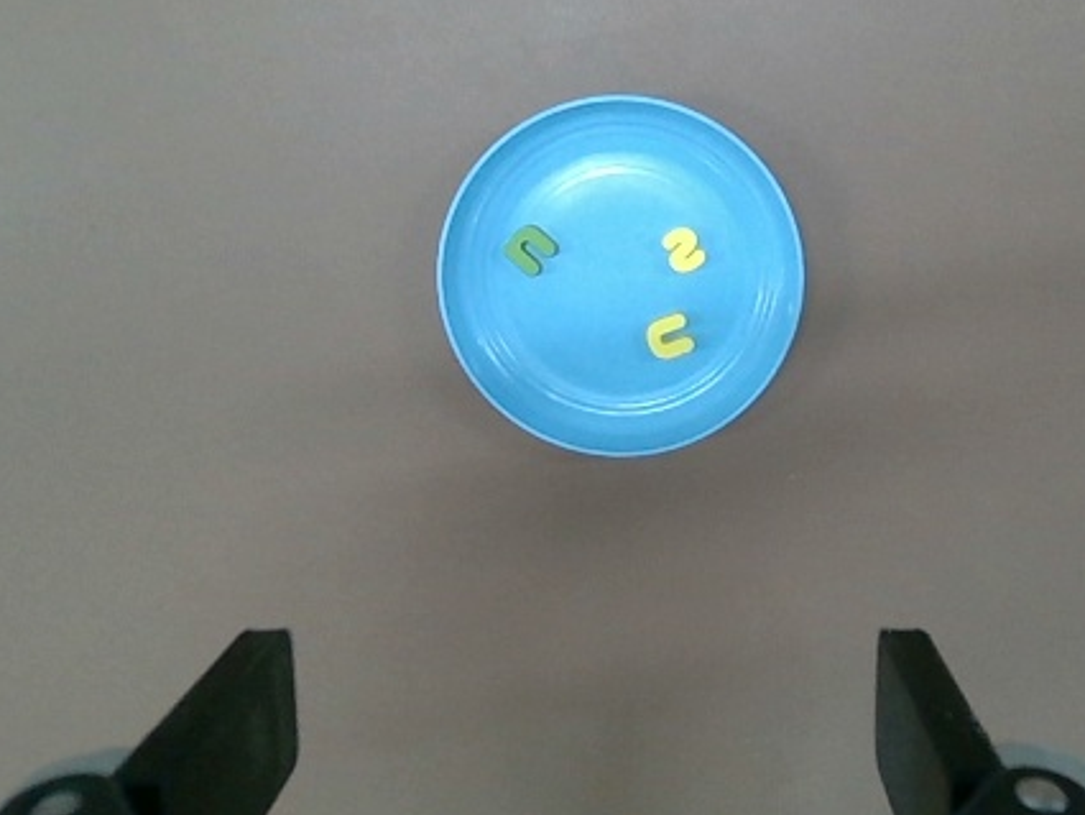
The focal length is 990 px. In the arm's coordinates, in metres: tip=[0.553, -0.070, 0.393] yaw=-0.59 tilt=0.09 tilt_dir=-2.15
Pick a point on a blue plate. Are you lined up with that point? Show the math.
Blue plate: pixel (619, 246)
Spot straight below the gripper: (631, 262)
Offset right in the image: about -0.007 m
Offset up in the image: about 0.010 m
Image right, in the arm's axes = (cos(yaw), sin(yaw)) = (cos(-0.59), sin(-0.59)) = (0.831, -0.556)
Image up, in the arm's axes = (-sin(yaw), cos(yaw)) = (0.556, 0.831)
Move = offset right * image right + offset up * image up = -0.007 * (0.831, -0.556) + 0.010 * (0.556, 0.831) = (0.000, 0.012) m
Goal = tip + move = (0.553, -0.070) + (0.000, 0.012) = (0.553, -0.058) m
Length of the move = sqrt(0.000^2 + 0.012^2) = 0.012 m
Lined up (within 0.02 m)? 0.012 < 0.02, so yes
